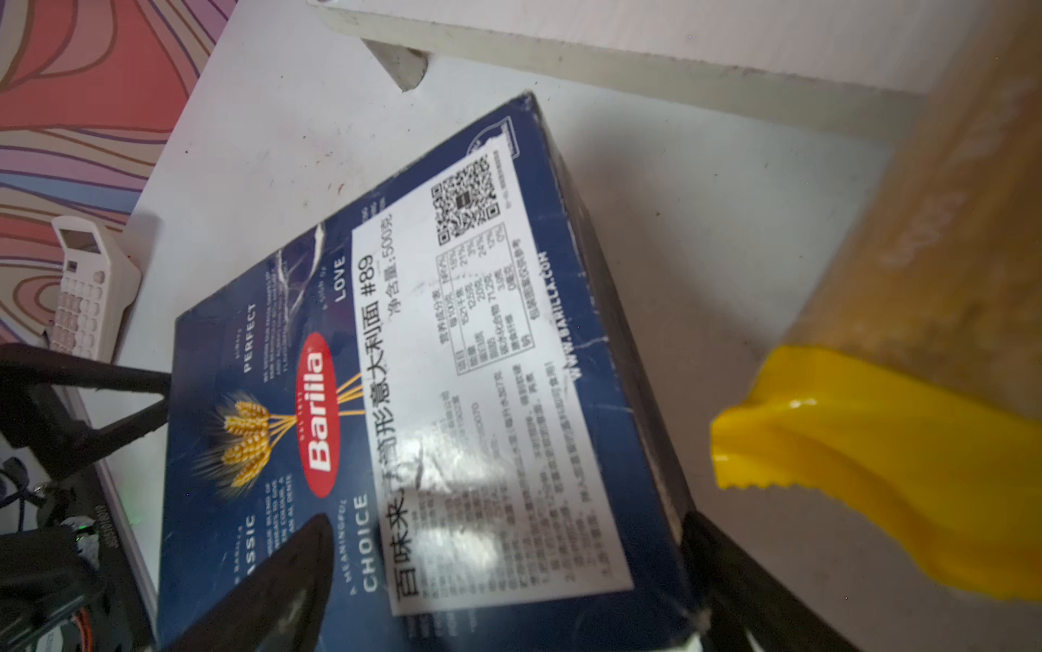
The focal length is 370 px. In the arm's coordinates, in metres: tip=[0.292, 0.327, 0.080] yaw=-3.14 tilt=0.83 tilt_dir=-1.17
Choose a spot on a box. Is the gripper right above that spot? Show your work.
Box: pixel (410, 383)
Spot straight below the gripper: (506, 534)
Gap right in the picture ≈ -0.028 m
Gap up in the picture ≈ 0.037 m
Picture right, in the arm's axes = (cos(yaw), sin(yaw)) = (cos(-3.14), sin(-3.14)) = (-1.000, -0.002)
Picture up, in the arm's axes = (-sin(yaw), cos(yaw)) = (0.002, -1.000)
Move = gap right × picture right + gap up × picture up = -0.028 × (-1.000, -0.002) + 0.037 × (0.002, -1.000) = (0.028, -0.037) m
Goal = tip + move = (0.292, 0.327) + (0.028, -0.037) = (0.320, 0.290) m
Length of the move = √(0.028² + (-0.037)²) = 0.046 m
Lined up (within 0.02 m)? 0.046 ≥ 0.02, so no
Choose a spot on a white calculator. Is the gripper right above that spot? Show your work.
White calculator: pixel (99, 277)
Spot straight below the gripper: (506, 534)
Gap right in the picture ≈ -0.422 m
Gap up in the picture ≈ 0.151 m
Picture right, in the arm's axes = (cos(yaw), sin(yaw)) = (cos(-3.14), sin(-3.14)) = (-1.000, -0.002)
Picture up, in the arm's axes = (-sin(yaw), cos(yaw)) = (0.002, -1.000)
Move = gap right × picture right + gap up × picture up = -0.422 × (-1.000, -0.002) + 0.151 × (0.002, -1.000) = (0.422, -0.150) m
Goal = tip + move = (0.292, 0.327) + (0.422, -0.150) = (0.714, 0.177) m
Length of the move = √(0.422² + (-0.150)²) = 0.448 m
Lined up (within 0.02 m)? 0.448 ≥ 0.02, so no
